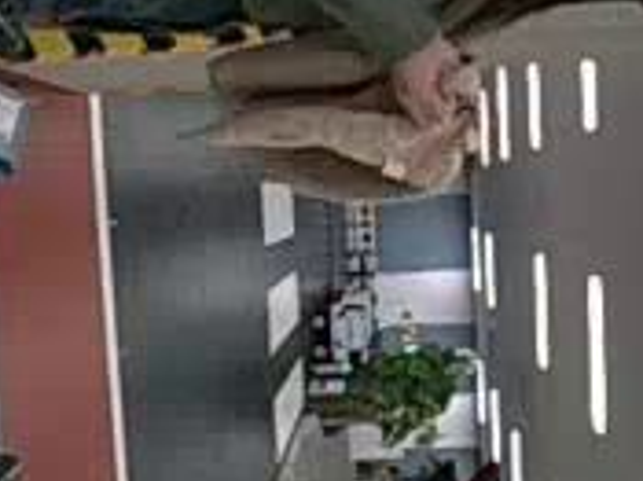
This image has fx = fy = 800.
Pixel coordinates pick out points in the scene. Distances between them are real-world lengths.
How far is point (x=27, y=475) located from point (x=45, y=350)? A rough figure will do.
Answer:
Looks like 15 inches.
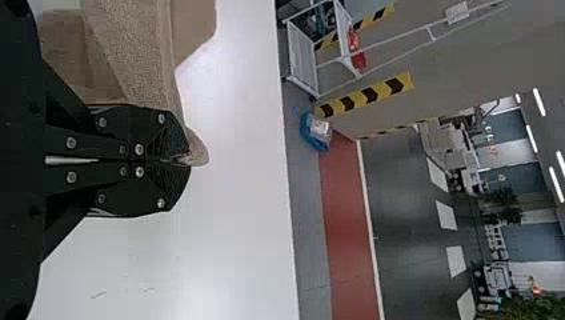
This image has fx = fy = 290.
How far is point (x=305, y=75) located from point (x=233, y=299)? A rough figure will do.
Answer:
Looks like 85 inches.
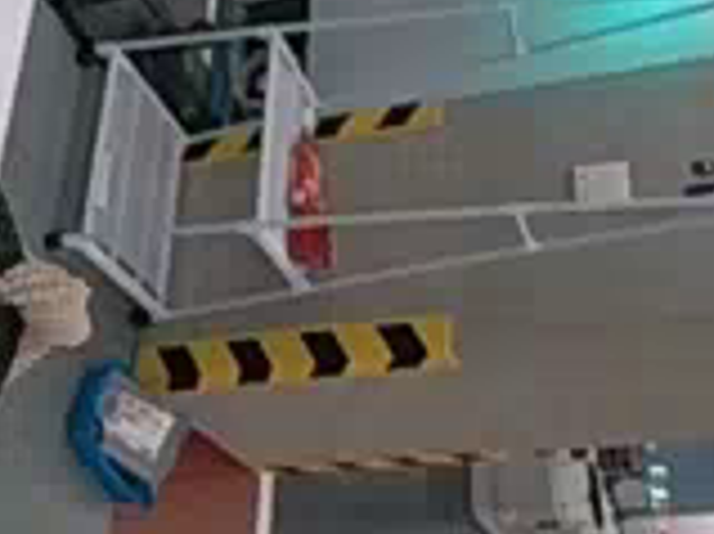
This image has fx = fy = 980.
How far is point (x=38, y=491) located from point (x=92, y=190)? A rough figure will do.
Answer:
Looks like 26 inches.
